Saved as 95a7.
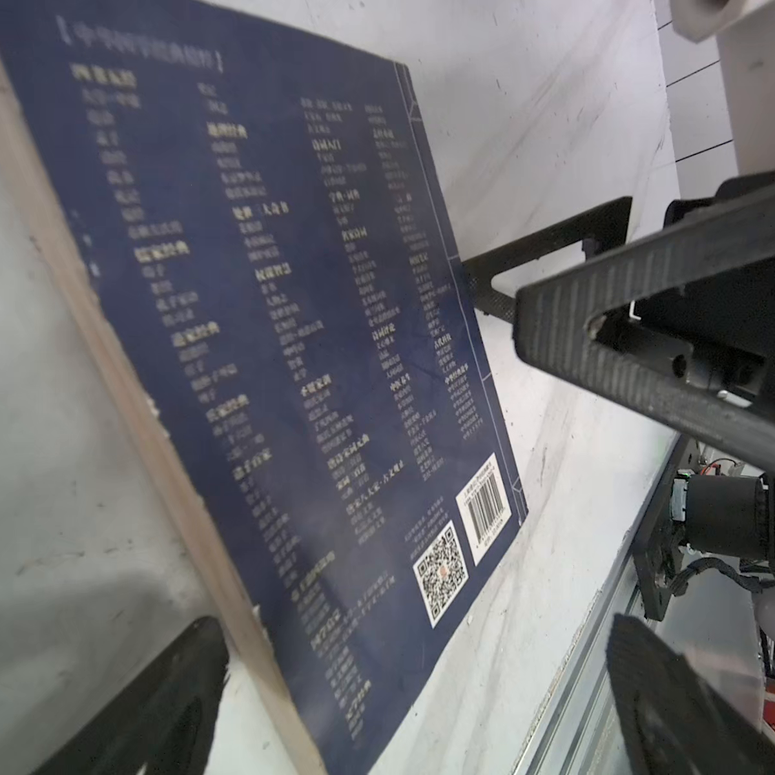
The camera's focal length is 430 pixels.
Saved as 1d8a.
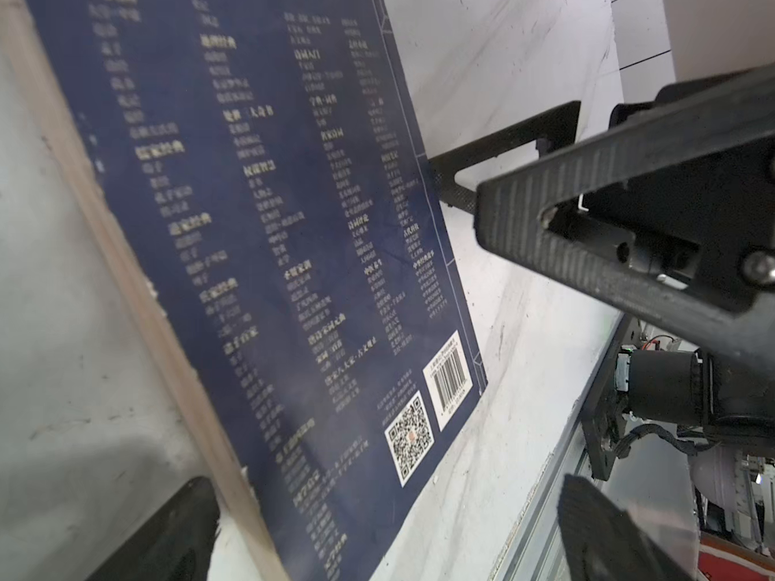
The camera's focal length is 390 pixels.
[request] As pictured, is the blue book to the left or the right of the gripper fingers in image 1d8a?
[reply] left
